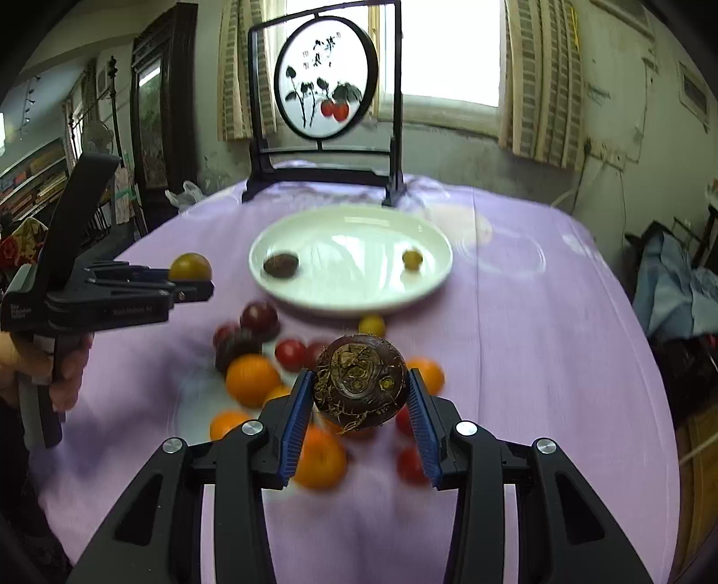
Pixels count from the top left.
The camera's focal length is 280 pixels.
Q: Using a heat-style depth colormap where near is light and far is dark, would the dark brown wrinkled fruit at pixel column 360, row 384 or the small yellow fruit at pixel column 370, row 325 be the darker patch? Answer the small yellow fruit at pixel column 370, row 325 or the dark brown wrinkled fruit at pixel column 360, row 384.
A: the small yellow fruit
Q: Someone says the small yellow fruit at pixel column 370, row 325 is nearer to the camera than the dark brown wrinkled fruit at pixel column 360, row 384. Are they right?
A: no
